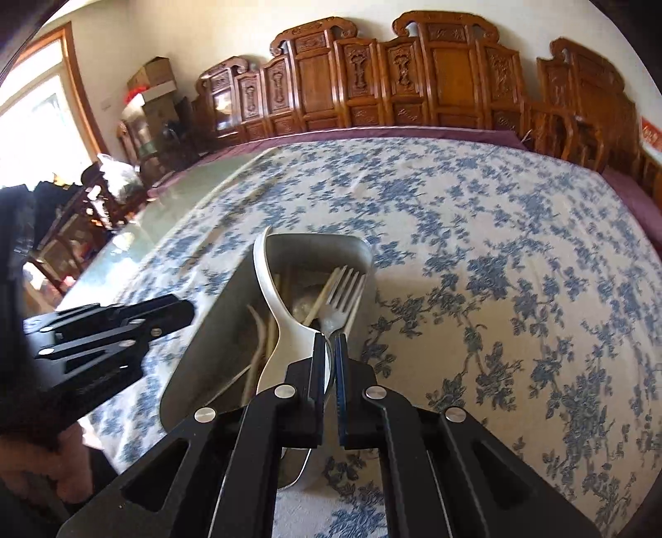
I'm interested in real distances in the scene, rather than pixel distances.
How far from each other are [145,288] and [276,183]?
321 millimetres

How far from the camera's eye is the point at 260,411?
0.065 metres

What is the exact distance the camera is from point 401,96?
3.133ft

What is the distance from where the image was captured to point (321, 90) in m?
1.081

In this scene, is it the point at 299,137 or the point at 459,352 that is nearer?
the point at 459,352

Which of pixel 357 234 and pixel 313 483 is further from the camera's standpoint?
pixel 357 234

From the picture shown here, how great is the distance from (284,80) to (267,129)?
33.6 centimetres

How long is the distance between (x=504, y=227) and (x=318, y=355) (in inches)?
11.91

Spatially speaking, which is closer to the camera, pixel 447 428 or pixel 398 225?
pixel 447 428

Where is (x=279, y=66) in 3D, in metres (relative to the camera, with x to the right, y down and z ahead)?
(-0.289, -1.224, 1.060)

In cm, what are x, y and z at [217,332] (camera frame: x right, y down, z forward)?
(-9.8, 4.6, 20.4)

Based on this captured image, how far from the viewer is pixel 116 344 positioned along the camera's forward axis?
0.280ft

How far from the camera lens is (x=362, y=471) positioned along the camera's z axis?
138 millimetres

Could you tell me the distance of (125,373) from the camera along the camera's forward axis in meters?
0.075

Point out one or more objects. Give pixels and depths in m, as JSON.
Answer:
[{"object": "blue-flowered cloth", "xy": [517, 269], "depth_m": 0.222}, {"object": "long metal tray", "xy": [315, 248], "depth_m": 0.249}, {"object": "large white serving spoon", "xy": [286, 327], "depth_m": 0.162}]

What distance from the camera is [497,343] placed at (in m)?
0.178

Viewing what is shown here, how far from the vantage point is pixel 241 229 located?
0.386 meters

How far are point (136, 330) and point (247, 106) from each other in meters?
1.679
